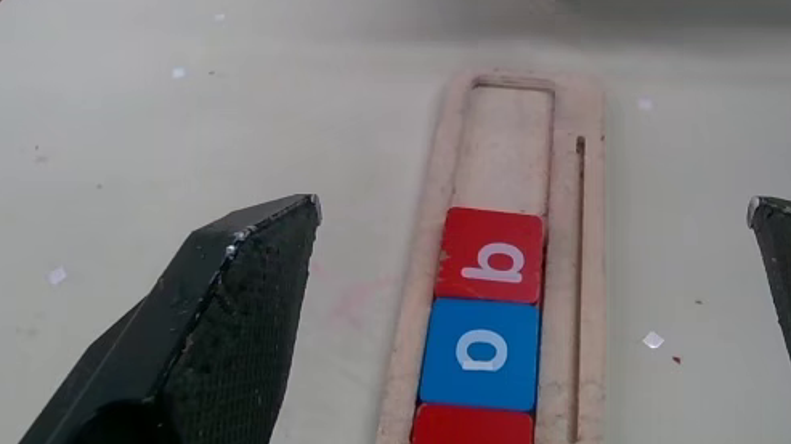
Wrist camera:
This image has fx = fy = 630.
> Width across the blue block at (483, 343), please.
3.1 centimeters.
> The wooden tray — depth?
22.2 centimeters.
